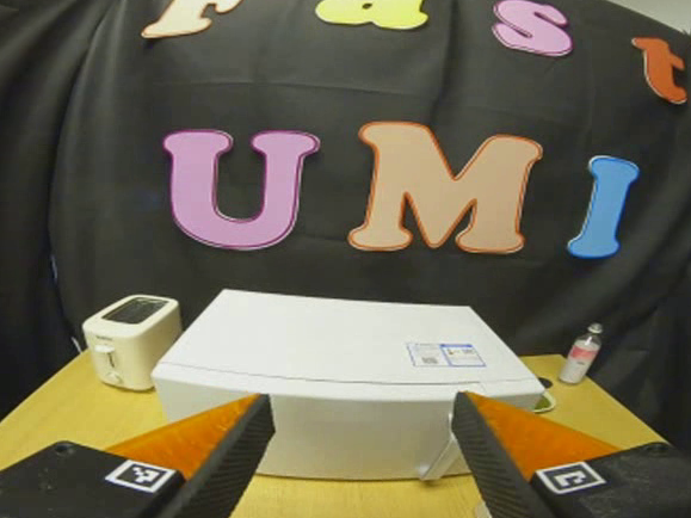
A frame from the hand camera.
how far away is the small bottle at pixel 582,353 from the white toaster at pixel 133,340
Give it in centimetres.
It comes to 79.1 cm.
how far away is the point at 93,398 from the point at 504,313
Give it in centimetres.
It comes to 81.4 cm.
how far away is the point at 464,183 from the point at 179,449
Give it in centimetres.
It comes to 67.4 cm.
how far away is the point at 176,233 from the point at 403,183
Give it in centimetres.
It comes to 44.4 cm.
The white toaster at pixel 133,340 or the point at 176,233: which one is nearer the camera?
The nearer one is the white toaster at pixel 133,340.
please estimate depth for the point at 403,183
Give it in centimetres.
Looks like 66.6 cm.
